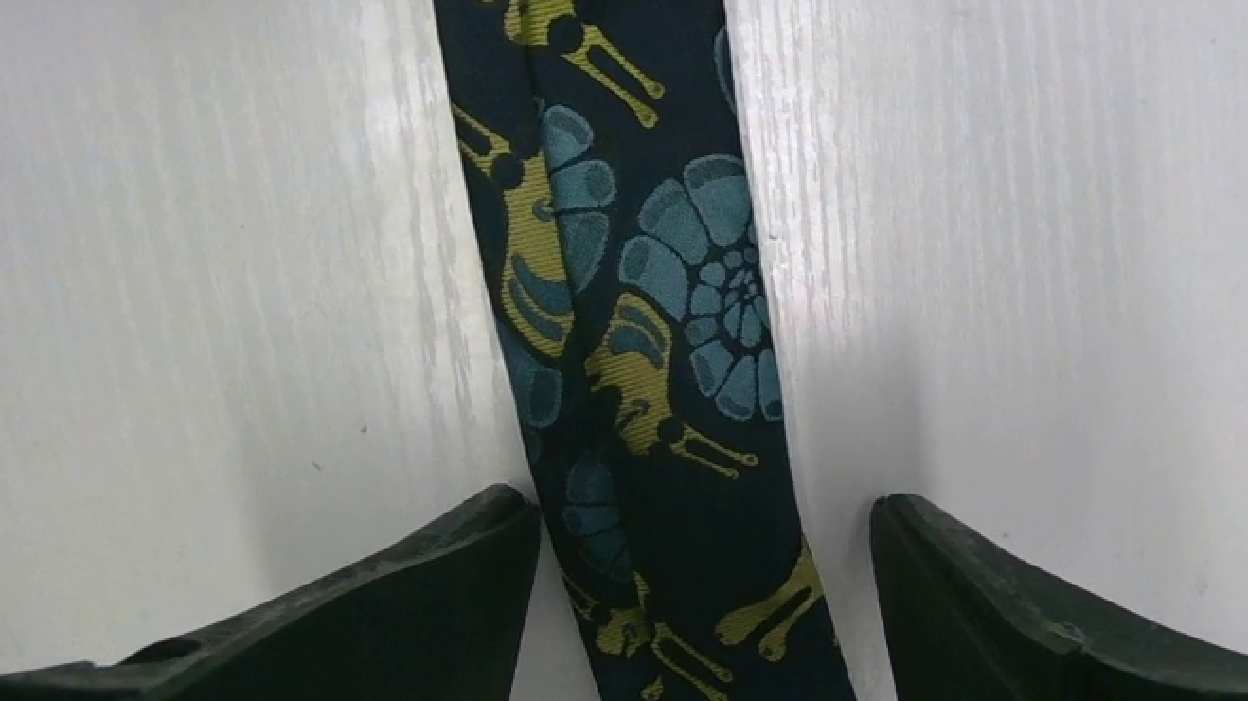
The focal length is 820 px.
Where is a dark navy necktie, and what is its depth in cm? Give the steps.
Pixel: (586, 46)
Edge pixels: (527, 448), (780, 391)
Span in the image = √((780 - 527)² + (448 - 391)²) = 259 px
Real span ≈ 4.6 cm
Depth = focal length · real span / span in the image = 820 · 4.6 / 259 = 14.6 cm
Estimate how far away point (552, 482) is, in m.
0.147
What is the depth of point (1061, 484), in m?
0.154
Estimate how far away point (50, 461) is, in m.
0.147
